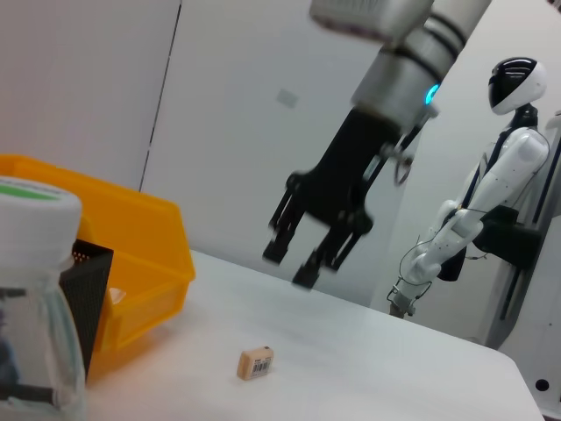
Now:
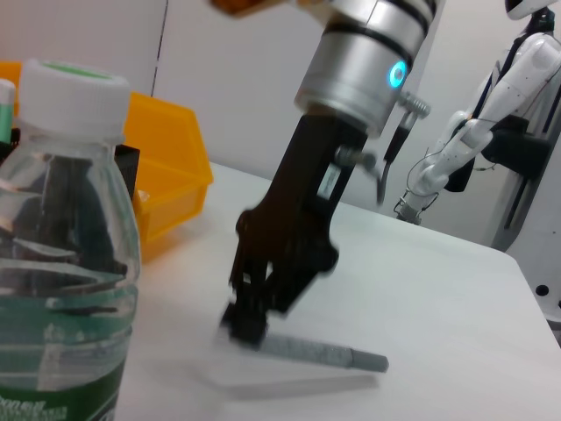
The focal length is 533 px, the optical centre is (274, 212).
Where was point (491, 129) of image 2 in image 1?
[481, 219]
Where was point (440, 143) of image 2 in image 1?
[431, 231]
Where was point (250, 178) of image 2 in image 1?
[236, 269]
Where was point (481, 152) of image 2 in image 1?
[473, 241]
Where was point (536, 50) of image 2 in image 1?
[521, 143]
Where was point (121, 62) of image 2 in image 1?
[111, 153]
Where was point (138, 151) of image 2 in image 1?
[111, 251]
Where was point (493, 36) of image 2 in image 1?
[478, 130]
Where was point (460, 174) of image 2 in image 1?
[452, 264]
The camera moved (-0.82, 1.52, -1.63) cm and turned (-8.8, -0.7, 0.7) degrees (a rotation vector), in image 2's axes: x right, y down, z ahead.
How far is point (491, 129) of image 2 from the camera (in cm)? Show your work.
Match in image 1: (481, 219)
Lens distortion: small
Corrected for the turn = (481, 219) rotated by (8.8, 0.7, -0.7) degrees = (490, 134)
Parallax in y = 134 − 129 = 5 px, too small to triangulate
Depth ≈ 188.5 cm
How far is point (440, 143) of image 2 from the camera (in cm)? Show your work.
Match in image 1: (431, 231)
Lens distortion: small
Corrected for the turn = (431, 231) rotated by (8.8, 0.7, -0.7) degrees = (439, 147)
Parallax in y = 147 − 143 = 4 px, too small to triangulate
Depth ≈ 205.6 cm
